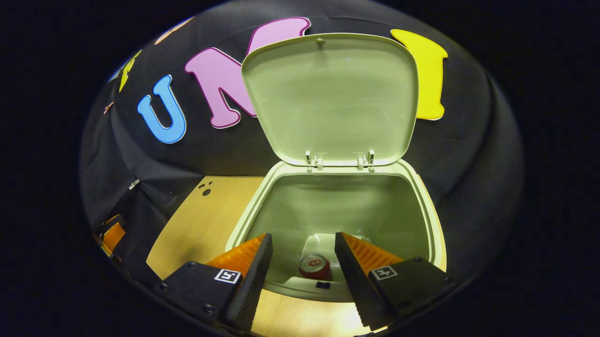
- What's the depth to the surface at <336, 163> (millimetres)?
- ~207 millimeters
- Work out how far the surface at <254, 184> is from the surface at <228, 133>. I need it in millimetres.
- ~292 millimeters
- Depth reading at the surface at <228, 133> (millimetres)?
- ~419 millimeters
- How far does the camera sit from the surface at <300, 159> (millimetres)?
- ~221 millimeters
- Give me the depth of the surface at <352, 164>. I need it in millimetres.
- ~199 millimeters
